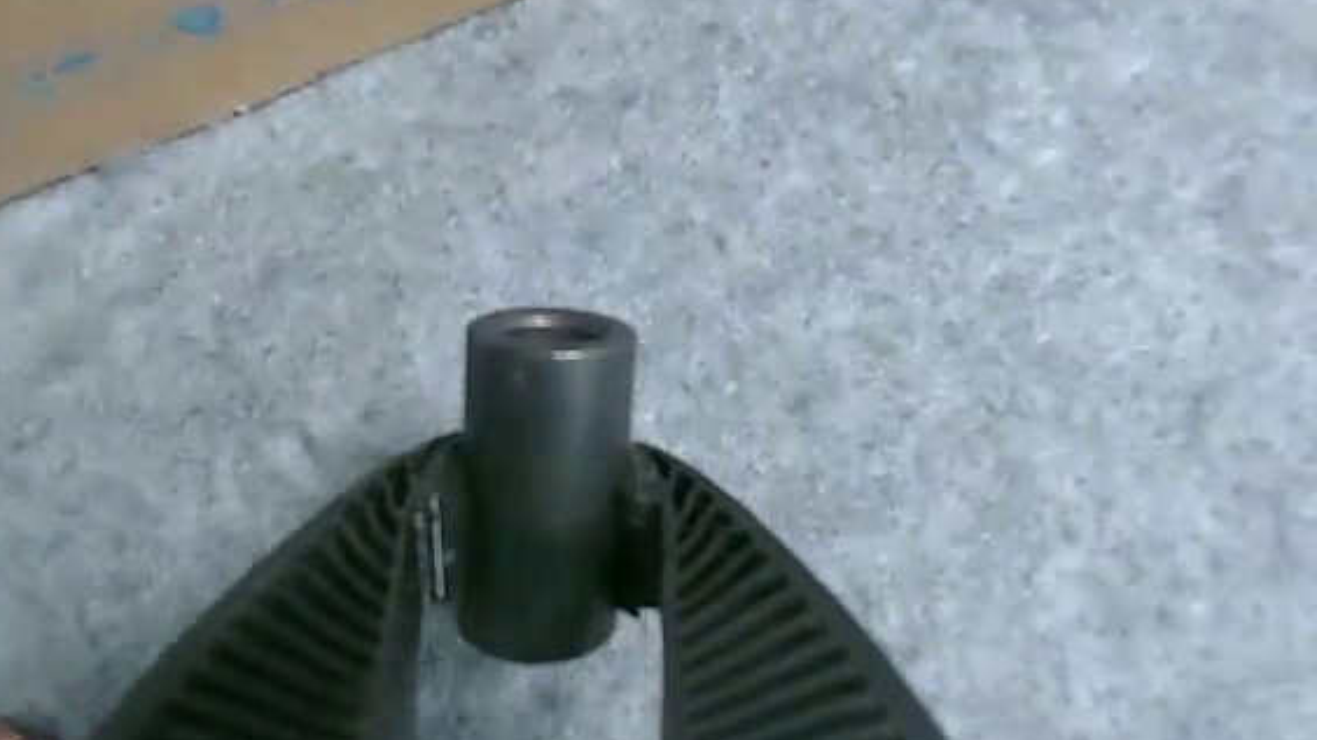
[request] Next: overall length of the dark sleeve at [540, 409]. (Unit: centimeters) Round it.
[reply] 4 cm
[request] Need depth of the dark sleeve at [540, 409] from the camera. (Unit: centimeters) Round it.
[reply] 11 cm
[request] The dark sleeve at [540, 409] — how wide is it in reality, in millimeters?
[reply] 17 mm
